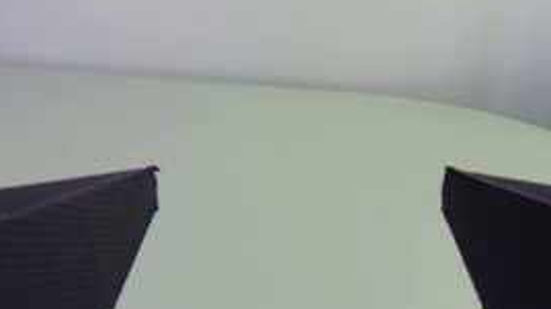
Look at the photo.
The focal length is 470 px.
[request] What is the true 3D distance from pixel (504, 230) to pixel (431, 86), in inches?
[reply] 30.6 inches
[request] How far from pixel (511, 23) is pixel (519, 76), in inches?
[reply] 4.3 inches
[request] Pixel (218, 131) vs pixel (519, 76): is the first one farther from the camera?
[reply] no
[request] camera to pixel (470, 193) distance pls
Give it in inches.
[reply] 3.9 inches
